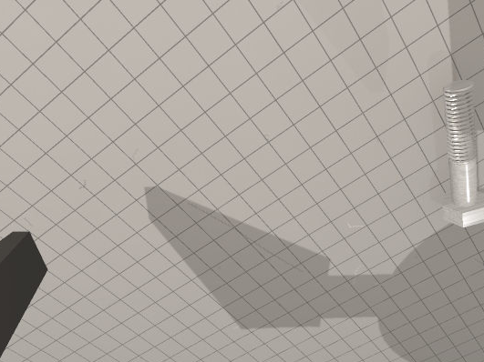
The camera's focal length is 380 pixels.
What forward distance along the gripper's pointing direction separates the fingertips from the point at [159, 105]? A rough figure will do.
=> approximately 4 centimeters
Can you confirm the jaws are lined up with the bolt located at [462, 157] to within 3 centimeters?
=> no
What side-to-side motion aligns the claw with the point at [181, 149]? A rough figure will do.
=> left: 3 centimeters
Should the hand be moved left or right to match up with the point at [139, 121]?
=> left
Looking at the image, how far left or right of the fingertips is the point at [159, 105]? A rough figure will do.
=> left: 3 centimeters
